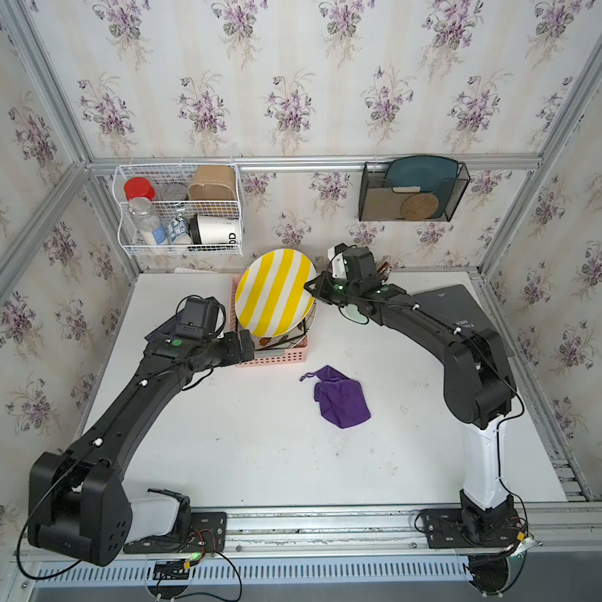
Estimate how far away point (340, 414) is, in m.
0.882
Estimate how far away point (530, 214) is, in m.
1.058
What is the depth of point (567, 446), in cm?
91.0
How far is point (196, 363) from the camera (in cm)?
59.3
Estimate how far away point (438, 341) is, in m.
0.586
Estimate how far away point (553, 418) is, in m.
0.955
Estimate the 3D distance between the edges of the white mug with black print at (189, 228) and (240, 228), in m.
0.127
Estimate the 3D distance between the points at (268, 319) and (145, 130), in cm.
56.6
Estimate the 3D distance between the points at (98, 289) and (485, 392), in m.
1.022
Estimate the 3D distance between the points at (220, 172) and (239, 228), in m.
0.146
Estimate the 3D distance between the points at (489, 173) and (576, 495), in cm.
82.4
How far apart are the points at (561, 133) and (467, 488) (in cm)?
85.5
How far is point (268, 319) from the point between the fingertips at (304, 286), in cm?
13.1
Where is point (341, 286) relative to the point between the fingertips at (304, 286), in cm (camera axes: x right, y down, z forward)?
8.1, 0.7, -11.5
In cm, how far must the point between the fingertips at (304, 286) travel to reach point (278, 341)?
16.5
